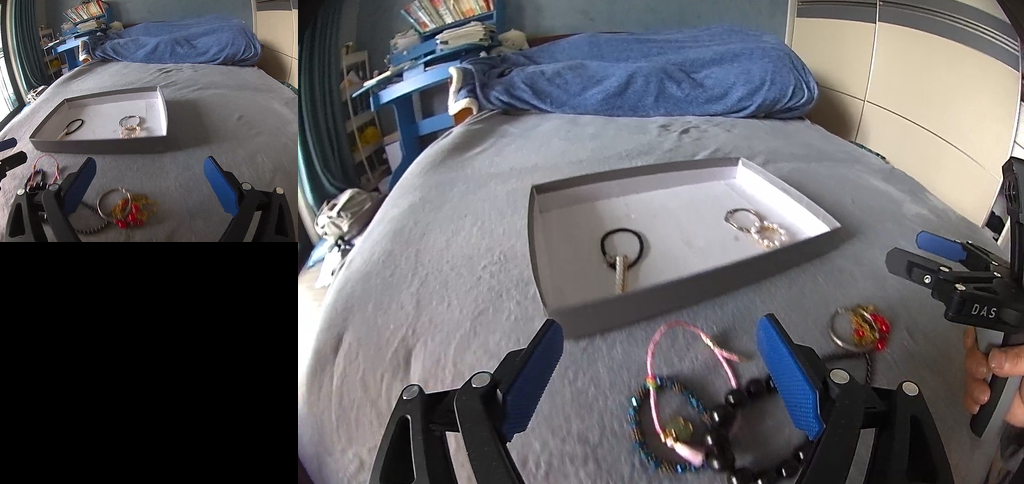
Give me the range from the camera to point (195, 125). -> Around 26.3 centimeters
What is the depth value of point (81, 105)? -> Around 36.9 centimeters
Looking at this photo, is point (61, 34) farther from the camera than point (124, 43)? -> Yes
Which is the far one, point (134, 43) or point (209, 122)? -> Point (134, 43)
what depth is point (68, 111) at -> Around 36.2 centimeters
